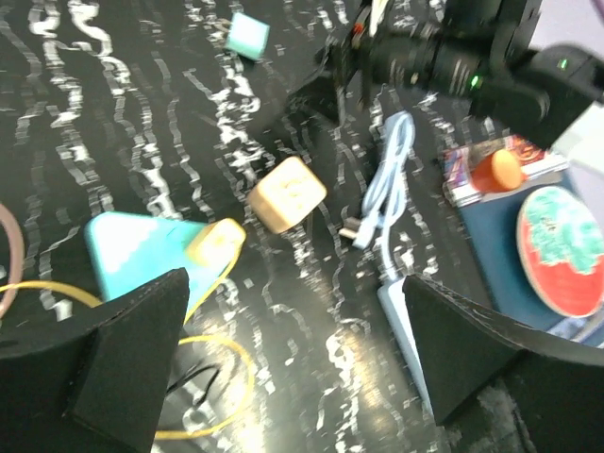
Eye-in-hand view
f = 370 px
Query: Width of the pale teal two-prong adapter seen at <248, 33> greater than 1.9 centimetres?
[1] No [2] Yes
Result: 2
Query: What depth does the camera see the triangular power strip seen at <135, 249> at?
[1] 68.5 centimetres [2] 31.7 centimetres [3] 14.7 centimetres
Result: 2
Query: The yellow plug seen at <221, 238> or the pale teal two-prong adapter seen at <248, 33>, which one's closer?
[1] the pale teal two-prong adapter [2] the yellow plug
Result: 2
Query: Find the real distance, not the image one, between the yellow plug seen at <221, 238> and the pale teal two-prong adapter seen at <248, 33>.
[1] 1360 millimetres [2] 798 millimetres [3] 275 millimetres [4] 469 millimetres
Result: 3
